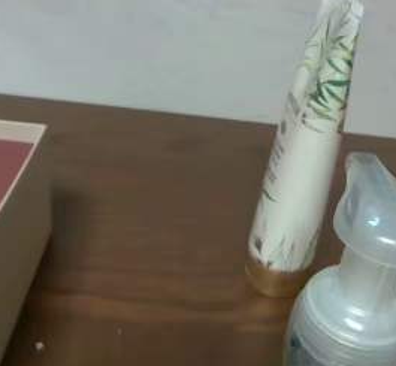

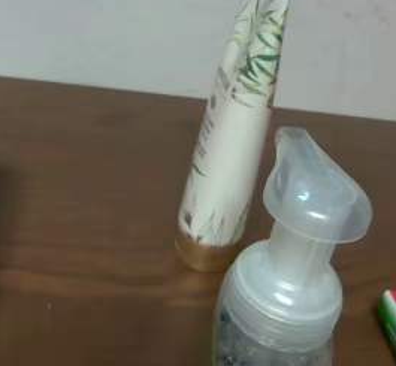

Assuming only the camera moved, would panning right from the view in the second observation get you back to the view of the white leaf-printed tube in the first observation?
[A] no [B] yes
A
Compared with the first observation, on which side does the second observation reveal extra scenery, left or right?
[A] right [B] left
A
